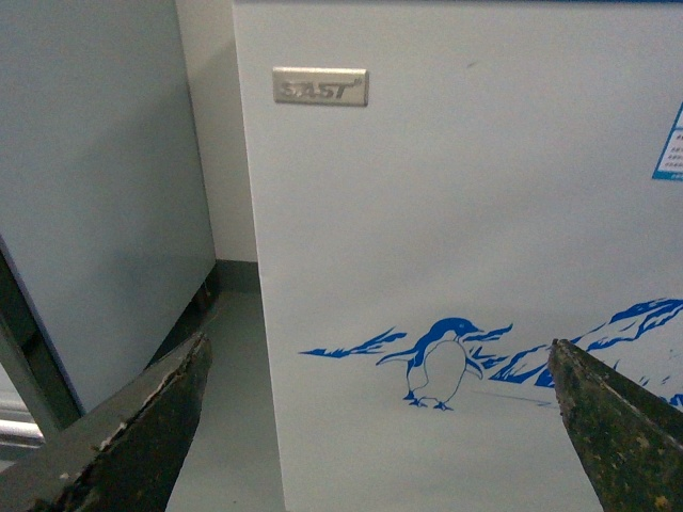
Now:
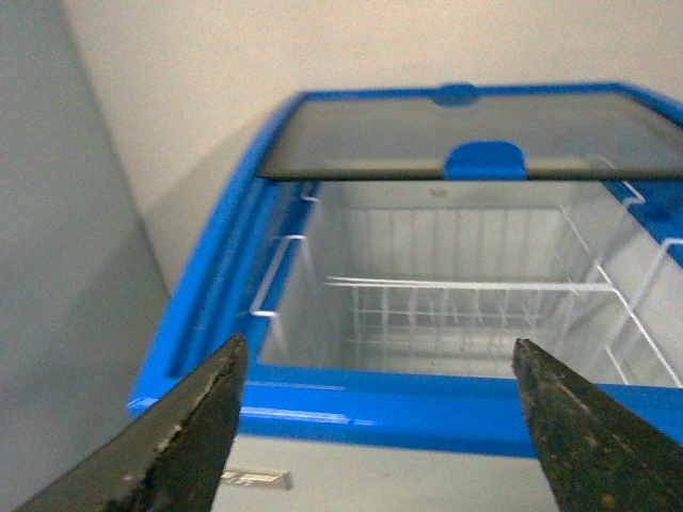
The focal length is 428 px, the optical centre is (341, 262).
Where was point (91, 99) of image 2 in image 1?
[176, 29]
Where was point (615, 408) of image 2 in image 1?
on the gripper
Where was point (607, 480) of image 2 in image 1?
on the gripper
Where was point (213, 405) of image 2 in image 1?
on the gripper
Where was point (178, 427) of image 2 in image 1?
on the gripper
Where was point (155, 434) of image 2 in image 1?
on the gripper
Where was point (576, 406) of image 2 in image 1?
on the gripper
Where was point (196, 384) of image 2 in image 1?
on the gripper
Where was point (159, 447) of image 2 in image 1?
on the gripper
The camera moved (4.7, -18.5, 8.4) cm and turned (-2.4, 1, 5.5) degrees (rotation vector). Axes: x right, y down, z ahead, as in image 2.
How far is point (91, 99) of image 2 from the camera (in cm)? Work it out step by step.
Same point in image 1: (176, 29)
Lens distortion: small
Corrected for the turn = (176, 29) rotated by (2.4, -1, -5.5) degrees = (140, 21)
Disparity in y = 21 − 99 = -78 px
Pixels from centre = 21 − 262 = -241 px
Depth = (focal length × move down − pixels from centre × move ahead) / disparity = (428 × (-18.5) − (-241) × 8.4) / (-78) = (-7918 − (-2024.4)) / (-78) = -5893.6 / (-78) = 75.6 cm
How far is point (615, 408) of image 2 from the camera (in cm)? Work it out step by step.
Same point in image 1: it moves with the camera, so can't triangulate
Depth ≈ 7.6 cm
